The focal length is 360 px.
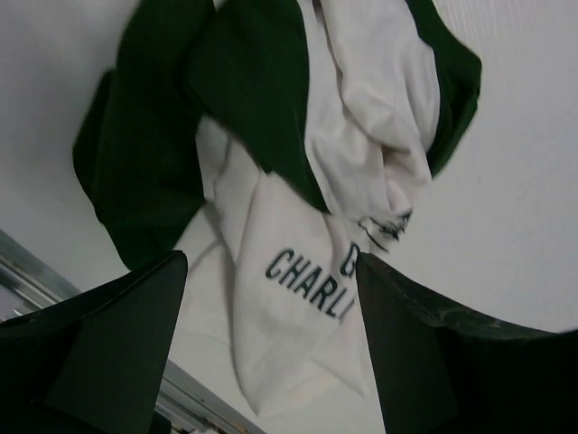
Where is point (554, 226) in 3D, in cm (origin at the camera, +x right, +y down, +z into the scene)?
(30.4, 0.7, 39.1)

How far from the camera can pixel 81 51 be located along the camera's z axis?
21.5 centimetres

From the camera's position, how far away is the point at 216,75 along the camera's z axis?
182 millimetres

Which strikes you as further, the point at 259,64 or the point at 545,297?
the point at 545,297

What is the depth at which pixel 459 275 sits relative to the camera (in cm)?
38.8

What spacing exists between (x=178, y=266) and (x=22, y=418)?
0.081 metres

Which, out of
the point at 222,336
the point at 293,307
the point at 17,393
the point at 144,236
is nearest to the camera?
the point at 17,393

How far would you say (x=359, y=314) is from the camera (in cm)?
35.2

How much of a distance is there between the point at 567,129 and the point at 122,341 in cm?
41.4

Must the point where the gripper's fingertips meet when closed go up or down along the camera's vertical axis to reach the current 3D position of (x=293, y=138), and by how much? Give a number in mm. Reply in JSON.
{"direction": "up", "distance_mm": 65}

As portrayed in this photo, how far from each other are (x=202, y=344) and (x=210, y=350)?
12 mm

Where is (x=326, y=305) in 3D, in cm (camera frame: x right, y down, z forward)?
(3.8, 7.2, 30.1)

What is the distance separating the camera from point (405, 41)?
0.241 meters

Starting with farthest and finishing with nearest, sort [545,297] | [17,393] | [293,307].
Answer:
[545,297] > [293,307] > [17,393]

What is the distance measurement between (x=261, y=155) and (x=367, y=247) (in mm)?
136

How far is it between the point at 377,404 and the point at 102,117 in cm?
45.6

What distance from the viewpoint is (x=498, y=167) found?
335 millimetres

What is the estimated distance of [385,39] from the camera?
0.226 meters

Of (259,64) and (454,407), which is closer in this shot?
(454,407)

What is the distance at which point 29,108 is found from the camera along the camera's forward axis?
8.71 inches

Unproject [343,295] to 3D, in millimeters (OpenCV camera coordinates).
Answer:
(52, 63, 298)

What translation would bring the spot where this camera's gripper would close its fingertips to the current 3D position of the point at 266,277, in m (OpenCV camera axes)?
(-0.007, 0.029, 0.135)

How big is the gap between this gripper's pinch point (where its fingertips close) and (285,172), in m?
0.091

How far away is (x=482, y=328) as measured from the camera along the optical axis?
2.74 inches

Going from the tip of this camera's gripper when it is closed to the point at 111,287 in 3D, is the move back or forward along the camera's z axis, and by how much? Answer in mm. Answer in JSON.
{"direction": "back", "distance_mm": 48}

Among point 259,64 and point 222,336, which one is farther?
point 222,336

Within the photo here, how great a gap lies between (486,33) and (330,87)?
153 mm
